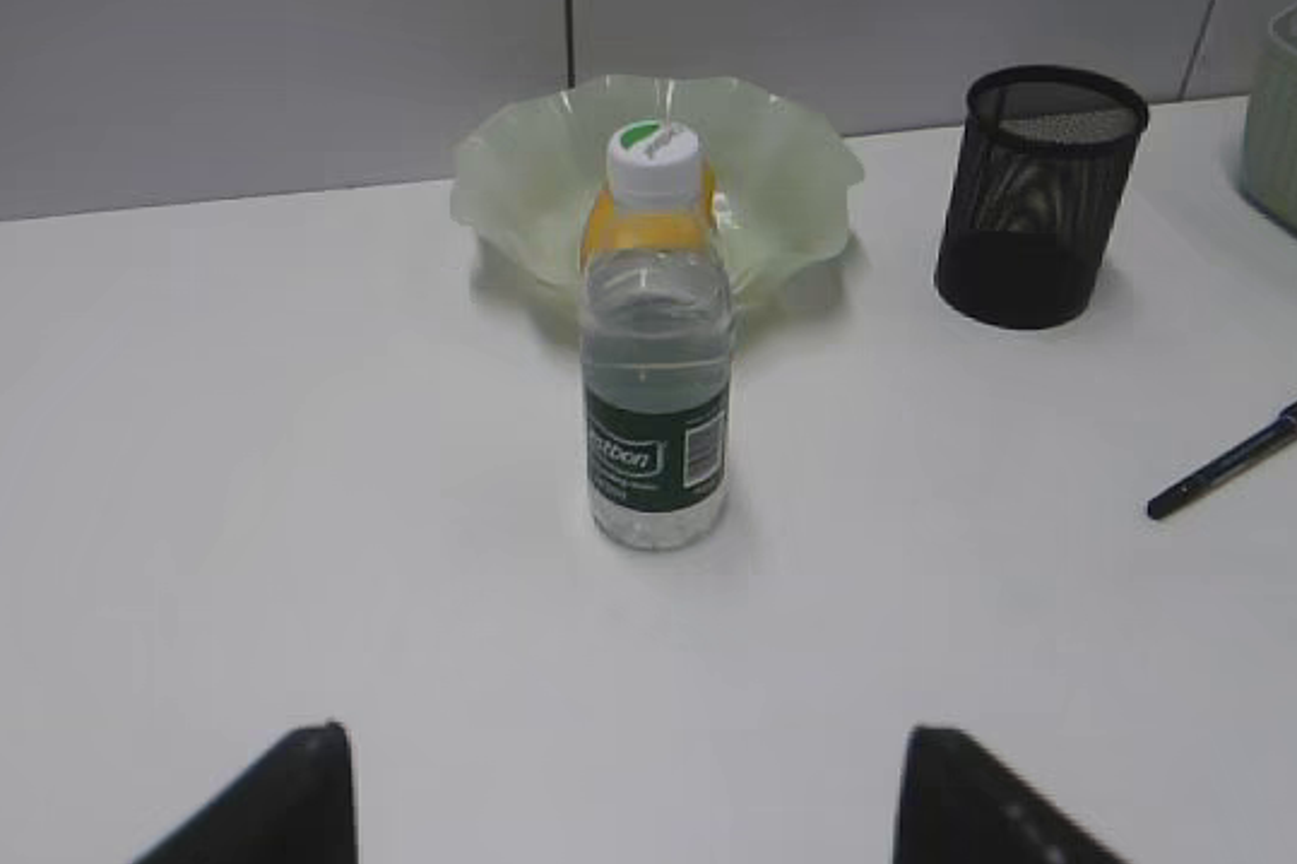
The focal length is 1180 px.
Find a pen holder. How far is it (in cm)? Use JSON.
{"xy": [1040, 196], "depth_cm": 55.6}
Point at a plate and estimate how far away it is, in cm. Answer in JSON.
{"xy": [525, 176], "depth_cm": 65.8}
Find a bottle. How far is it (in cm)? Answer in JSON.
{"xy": [660, 369], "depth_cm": 42.9}
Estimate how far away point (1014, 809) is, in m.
0.098
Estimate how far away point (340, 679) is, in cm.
45.3
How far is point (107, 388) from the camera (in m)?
0.582
